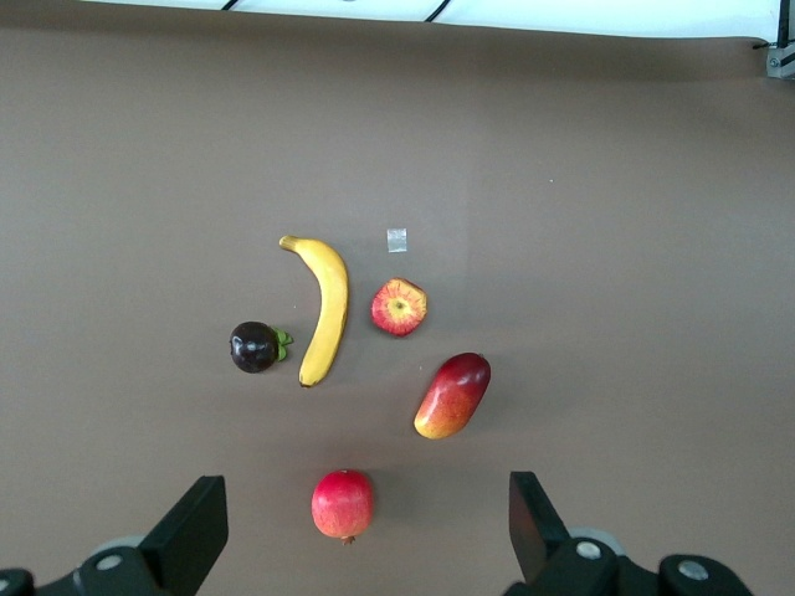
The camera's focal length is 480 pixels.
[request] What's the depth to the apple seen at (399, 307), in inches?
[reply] Roughly 22.0 in.
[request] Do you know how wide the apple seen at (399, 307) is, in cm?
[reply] Roughly 6.3 cm.
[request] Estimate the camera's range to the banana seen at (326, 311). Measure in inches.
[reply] Roughly 23.4 in.
